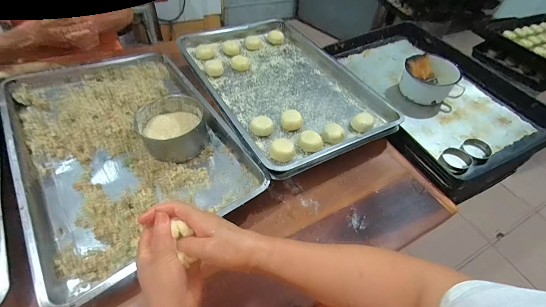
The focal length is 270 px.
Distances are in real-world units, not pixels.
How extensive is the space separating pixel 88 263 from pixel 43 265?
0.187 ft

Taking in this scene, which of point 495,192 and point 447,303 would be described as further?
point 495,192

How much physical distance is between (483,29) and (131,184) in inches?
68.78

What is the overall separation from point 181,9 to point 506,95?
205.6 cm

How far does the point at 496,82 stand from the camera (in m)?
0.811

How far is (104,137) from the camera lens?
0.613m

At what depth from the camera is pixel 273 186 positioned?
0.584 metres

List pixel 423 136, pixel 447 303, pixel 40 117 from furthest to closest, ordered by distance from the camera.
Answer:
pixel 423 136 > pixel 40 117 > pixel 447 303

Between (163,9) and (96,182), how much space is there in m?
1.897

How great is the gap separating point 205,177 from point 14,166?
1.127 feet

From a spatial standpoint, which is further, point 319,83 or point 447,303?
point 319,83

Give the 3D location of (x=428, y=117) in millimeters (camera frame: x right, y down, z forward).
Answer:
(451, -104, 784)

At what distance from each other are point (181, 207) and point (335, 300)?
8.55 inches

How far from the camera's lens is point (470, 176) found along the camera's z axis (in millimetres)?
644

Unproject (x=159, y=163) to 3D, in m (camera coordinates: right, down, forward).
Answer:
(-0.243, 0.021, 0.578)

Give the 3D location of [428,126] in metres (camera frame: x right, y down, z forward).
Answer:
(0.429, -0.075, 0.746)

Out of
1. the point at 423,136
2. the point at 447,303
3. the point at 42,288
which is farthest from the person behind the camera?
the point at 423,136

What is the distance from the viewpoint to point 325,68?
0.832 metres

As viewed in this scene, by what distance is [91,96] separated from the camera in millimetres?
674

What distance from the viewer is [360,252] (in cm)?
33.5

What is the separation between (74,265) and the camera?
0.439 m

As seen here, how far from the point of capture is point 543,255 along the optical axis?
1273 millimetres

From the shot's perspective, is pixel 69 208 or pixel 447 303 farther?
pixel 69 208
